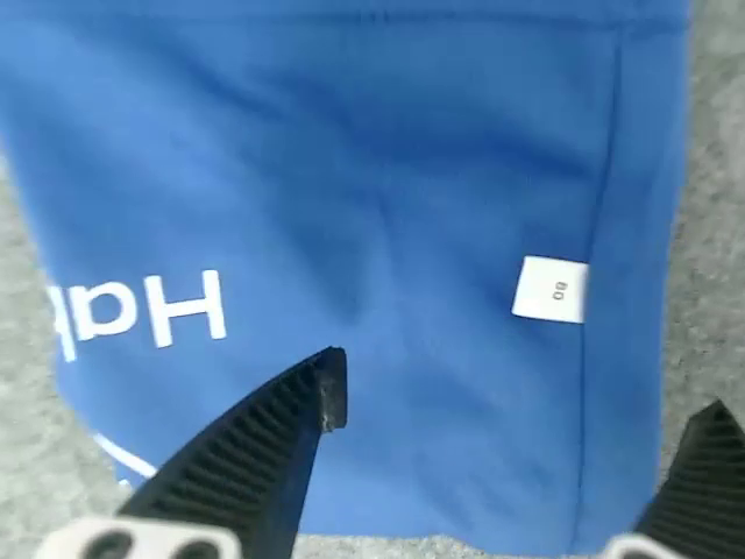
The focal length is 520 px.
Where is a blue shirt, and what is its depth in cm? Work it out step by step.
Location: (385, 209)
Edge pixels: (51, 279), (665, 279)
Size in the image = 665 - 51 = 614 px
Actual size ≈ 17.1 cm
Depth = focal length × actual size / size in the image = 520 × 17.1 / 614 = 14.5 cm
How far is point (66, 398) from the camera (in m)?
0.167
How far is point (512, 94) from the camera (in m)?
0.129
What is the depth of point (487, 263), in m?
0.140
